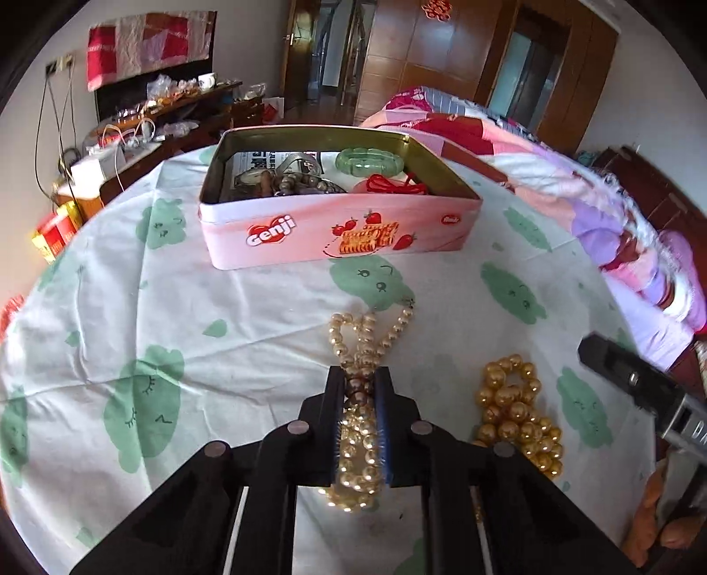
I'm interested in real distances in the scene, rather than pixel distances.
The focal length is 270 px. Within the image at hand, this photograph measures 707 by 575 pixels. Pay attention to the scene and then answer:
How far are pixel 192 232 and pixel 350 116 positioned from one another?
3283 mm

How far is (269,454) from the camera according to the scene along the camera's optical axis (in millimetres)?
63

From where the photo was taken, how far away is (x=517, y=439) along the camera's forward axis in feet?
0.344

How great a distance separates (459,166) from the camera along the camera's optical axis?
32.0cm

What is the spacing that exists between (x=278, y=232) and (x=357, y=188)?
0.114 m

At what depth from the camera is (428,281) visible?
182 mm

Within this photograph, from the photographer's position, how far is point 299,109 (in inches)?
103.49

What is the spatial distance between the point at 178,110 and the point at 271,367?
1578mm

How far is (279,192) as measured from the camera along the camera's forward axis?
0.179 meters

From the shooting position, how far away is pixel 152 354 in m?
0.113

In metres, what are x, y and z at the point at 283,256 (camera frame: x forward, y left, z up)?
(0.166, 0.046, 0.031)

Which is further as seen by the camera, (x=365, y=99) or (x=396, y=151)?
(x=365, y=99)

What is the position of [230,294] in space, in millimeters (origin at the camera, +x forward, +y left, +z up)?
(147, 74, 6)

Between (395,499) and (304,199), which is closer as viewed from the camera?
(395,499)

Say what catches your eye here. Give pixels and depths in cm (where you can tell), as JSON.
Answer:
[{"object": "pale pearl necklace", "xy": [369, 335]}, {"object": "pink open tin", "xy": [335, 234], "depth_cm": 16.6}, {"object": "green bangle", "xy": [369, 159]}, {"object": "cluttered low cabinet", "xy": [154, 115]}, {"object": "gold bead necklace", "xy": [517, 419]}]

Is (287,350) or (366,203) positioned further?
(366,203)

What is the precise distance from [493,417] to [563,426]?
2.67 inches

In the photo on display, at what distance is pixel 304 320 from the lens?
0.479ft
